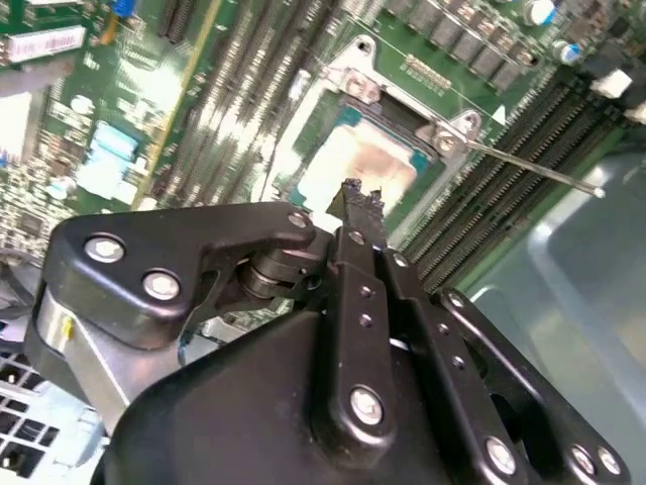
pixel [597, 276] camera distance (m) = 0.161
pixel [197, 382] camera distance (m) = 0.059
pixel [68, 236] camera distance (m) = 0.068
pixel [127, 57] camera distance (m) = 0.164
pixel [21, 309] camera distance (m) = 0.220
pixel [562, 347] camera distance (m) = 0.159
